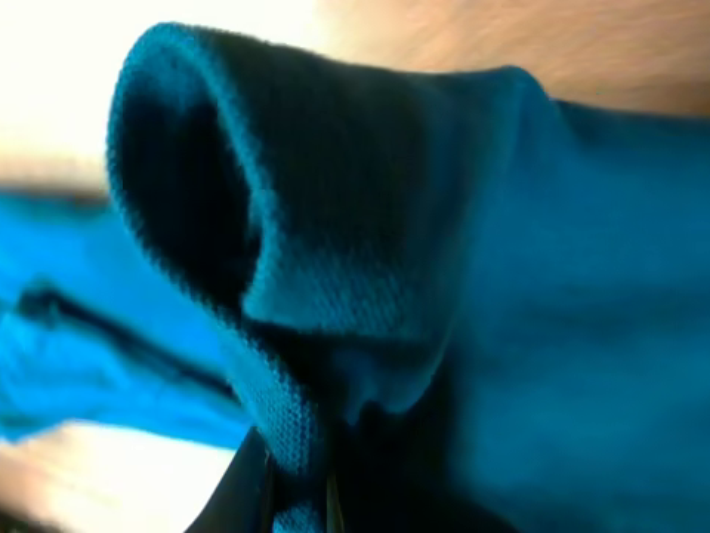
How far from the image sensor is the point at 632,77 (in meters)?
0.154

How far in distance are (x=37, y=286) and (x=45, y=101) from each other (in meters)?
0.116

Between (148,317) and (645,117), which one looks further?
(148,317)

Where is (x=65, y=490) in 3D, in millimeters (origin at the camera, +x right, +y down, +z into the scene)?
(-270, 210, 421)

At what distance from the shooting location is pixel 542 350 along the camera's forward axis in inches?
7.71

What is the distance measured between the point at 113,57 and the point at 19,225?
0.124 meters

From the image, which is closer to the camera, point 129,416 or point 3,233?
point 3,233

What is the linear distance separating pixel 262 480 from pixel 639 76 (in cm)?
15.8

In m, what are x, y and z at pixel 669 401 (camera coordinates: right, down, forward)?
(0.117, 0.051, 0.191)

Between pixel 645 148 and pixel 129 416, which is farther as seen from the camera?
pixel 129 416

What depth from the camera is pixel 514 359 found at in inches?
7.87

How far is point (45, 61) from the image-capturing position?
0.761 feet

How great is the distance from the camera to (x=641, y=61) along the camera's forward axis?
152 mm

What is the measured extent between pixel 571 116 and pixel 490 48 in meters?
0.035

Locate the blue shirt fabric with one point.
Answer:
[460,253]

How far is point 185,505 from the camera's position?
348 mm

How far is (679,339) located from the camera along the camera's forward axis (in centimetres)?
18.1

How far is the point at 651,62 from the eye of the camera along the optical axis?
151mm
